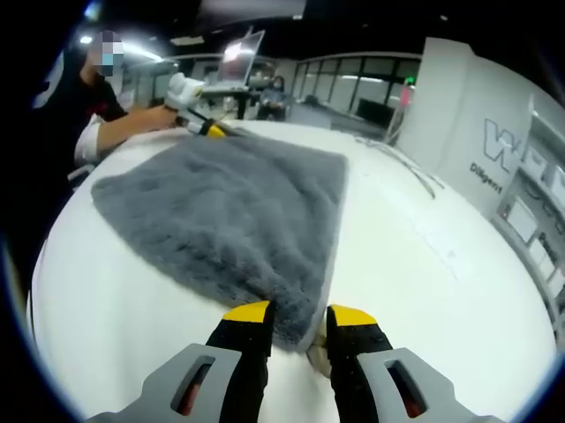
(1) What distance is the spot at (197, 283) from the camera at? A rough figure will do.
Solution: 5 inches
(2) Camera-to-spot at (151, 171) range? A rough figure will do.
Solution: 8 inches
(3) How far is the spot at (161, 131) from me, looking through this camera? A rough figure will do.
Solution: 16 inches
(4) Depth of the spot at (283, 380) from the viewer? A rough figure will do.
Solution: 3 inches
(5) depth from camera for the spot at (302, 367)
A rough figure will do.
Solution: 4 inches
(6) depth of the spot at (370, 367)
A rough figure will do.
Solution: 2 inches
(7) From where this photo was taken, how far away is the spot at (172, 201)? A rough figure will do.
Solution: 6 inches
